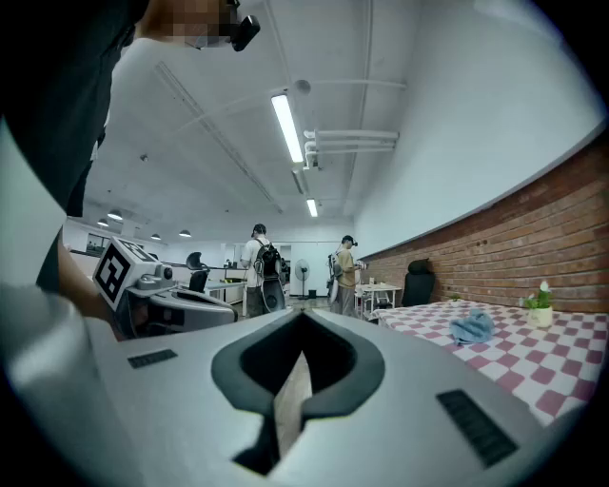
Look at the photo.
* **farther target (point (280, 147), point (347, 281)):** point (280, 147)
* **point (420, 223)/point (263, 150) closer to camera:** point (420, 223)
* **depth to point (259, 141):** 7.6 ft
* **point (307, 299) vs point (232, 130) closest:** point (232, 130)
